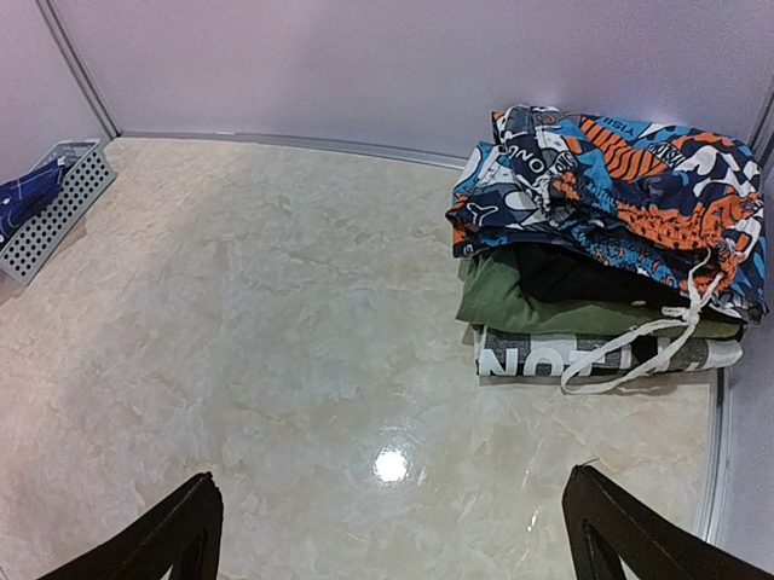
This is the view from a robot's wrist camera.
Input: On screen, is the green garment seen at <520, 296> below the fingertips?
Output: no
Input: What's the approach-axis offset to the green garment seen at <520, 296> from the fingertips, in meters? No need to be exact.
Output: about 0.22 meters
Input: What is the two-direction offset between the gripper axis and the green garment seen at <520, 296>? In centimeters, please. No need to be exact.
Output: right 10 centimeters, down 5 centimeters
